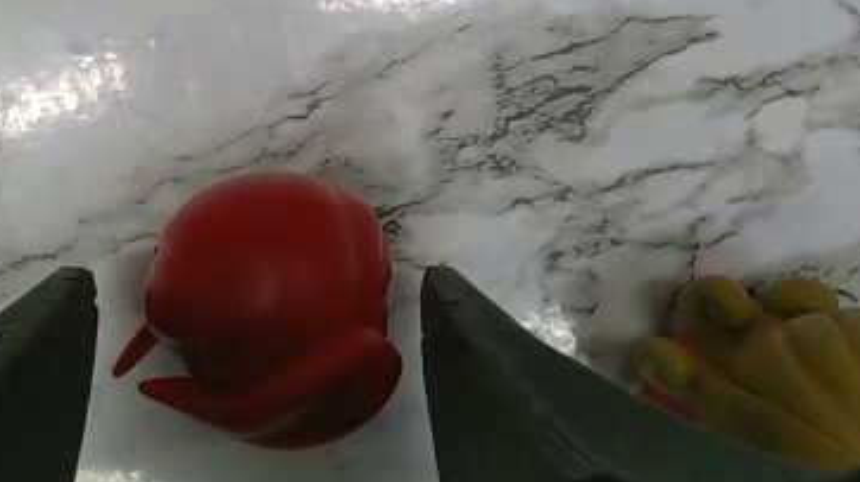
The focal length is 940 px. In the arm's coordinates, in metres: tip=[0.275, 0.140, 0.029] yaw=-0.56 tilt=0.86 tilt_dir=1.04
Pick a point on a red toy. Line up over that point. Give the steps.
Red toy: pixel (274, 267)
Spot straight below the gripper: (256, 294)
Offset right in the image ≈ 0.005 m
Offset up in the image ≈ 0.008 m
Image right, in the arm's axes = (cos(yaw), sin(yaw)) = (cos(-0.56), sin(-0.56)) = (0.847, -0.531)
Image up, in the arm's axes = (-sin(yaw), cos(yaw)) = (0.531, 0.847)
Move = offset right * image right + offset up * image up = 0.005 * (0.847, -0.531) + 0.008 * (0.531, 0.847) = (0.008, 0.004) m
Target = tip + move = (0.275, 0.140) + (0.008, 0.004) = (0.283, 0.144) m
Distance to move = sqrt(0.008^2 + 0.004^2) = 0.009 m
Lined up already (within 0.02 m)? 0.009 < 0.02, so yes
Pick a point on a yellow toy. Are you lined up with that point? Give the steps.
Yellow toy: pixel (827, 385)
Spot straight below the gripper: (256, 294)
Offset right in the image ≈ 0.076 m
Offset up in the image ≈ -0.009 m
Image right, in the arm's axes = (cos(yaw), sin(yaw)) = (cos(-0.56), sin(-0.56)) = (0.847, -0.531)
Image up, in the arm's axes = (-sin(yaw), cos(yaw)) = (0.531, 0.847)
Move = offset right * image right + offset up * image up = 0.076 * (0.847, -0.531) + (-0.009) * (0.531, 0.847) = (0.060, -0.048) m
Target = tip + move = (0.275, 0.140) + (0.060, -0.048) = (0.335, 0.092) m
Distance to move = sqrt(0.060^2 + (-0.048)^2) = 0.077 m
Lined up (within 0.02 m)? 0.077 >= 0.02, so no
